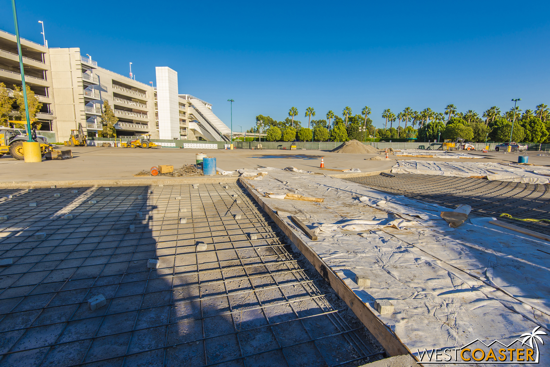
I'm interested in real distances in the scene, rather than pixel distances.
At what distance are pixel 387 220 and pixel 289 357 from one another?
11.4 ft

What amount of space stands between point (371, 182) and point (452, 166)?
766 centimetres

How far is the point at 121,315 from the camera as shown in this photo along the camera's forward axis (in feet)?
8.01

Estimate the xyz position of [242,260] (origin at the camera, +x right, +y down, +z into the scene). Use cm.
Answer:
(-46, 109, 356)

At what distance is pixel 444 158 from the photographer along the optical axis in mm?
26469

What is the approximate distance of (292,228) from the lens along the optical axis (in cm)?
434

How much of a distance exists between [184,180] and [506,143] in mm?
63013

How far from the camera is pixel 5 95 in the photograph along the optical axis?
1091 inches

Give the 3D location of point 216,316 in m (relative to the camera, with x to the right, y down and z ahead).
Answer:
(-0.57, 1.28, 2.44)

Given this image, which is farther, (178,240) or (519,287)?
(178,240)

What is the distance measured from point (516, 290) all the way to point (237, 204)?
5371mm

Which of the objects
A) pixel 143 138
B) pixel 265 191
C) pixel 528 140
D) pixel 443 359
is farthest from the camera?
pixel 528 140

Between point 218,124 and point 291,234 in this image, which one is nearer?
point 291,234

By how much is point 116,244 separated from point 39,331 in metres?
1.90

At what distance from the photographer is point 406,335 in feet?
6.42

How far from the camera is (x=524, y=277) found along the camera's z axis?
110 inches

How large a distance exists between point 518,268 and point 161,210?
6225 millimetres

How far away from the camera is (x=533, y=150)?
50.6 metres

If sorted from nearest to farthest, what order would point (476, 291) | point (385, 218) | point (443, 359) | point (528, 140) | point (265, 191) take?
point (443, 359)
point (476, 291)
point (385, 218)
point (265, 191)
point (528, 140)

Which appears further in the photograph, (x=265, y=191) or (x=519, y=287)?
(x=265, y=191)

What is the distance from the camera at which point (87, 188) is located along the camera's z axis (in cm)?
809

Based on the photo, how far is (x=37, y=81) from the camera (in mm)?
35188

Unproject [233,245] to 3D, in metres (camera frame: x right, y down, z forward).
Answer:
(-0.67, 0.99, 4.05)
